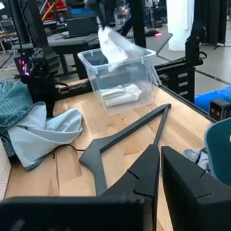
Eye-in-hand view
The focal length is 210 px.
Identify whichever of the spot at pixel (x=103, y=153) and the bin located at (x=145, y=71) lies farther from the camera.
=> The bin located at (x=145, y=71)
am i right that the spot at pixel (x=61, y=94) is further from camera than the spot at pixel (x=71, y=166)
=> Yes
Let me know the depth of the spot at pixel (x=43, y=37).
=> About 679 millimetres
